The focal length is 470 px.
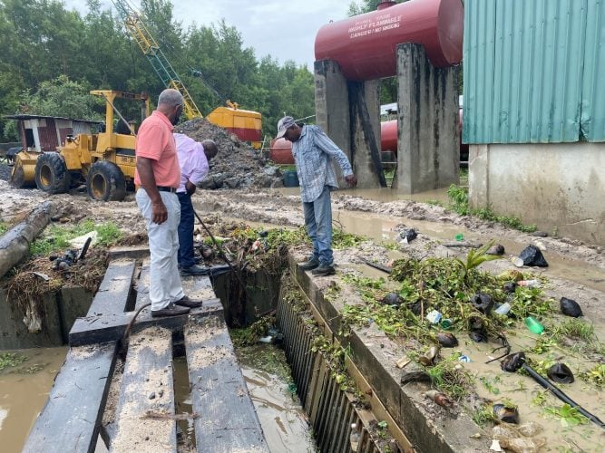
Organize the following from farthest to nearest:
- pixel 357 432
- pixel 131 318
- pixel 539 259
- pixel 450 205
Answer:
1. pixel 450 205
2. pixel 539 259
3. pixel 131 318
4. pixel 357 432

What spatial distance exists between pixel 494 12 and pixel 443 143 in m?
5.45

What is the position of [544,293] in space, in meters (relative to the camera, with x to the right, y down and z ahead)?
(2.23, 0.61, 4.32)

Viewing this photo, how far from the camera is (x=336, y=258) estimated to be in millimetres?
5578

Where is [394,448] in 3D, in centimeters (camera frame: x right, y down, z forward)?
(55, 133, 280)

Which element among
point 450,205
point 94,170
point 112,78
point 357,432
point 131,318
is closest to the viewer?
point 357,432

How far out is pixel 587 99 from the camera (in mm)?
5996

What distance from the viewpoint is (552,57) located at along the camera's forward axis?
21.1 feet

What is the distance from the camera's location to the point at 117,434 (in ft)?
8.36

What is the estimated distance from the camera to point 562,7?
618 centimetres

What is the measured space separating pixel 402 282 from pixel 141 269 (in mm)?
2947

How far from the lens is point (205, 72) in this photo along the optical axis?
4222cm

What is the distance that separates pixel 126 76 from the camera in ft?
123

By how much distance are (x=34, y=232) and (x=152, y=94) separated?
3458cm

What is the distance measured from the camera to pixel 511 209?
748 cm

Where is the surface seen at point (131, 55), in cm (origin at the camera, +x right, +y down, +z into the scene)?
(-1357, -1360, 3731)

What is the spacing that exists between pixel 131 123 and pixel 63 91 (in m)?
18.0

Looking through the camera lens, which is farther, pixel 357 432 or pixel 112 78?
pixel 112 78

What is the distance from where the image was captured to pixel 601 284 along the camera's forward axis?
4.80m

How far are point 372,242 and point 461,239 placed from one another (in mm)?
1395

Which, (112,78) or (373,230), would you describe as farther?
(112,78)

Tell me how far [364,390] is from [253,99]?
146ft

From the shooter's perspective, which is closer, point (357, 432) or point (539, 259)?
point (357, 432)
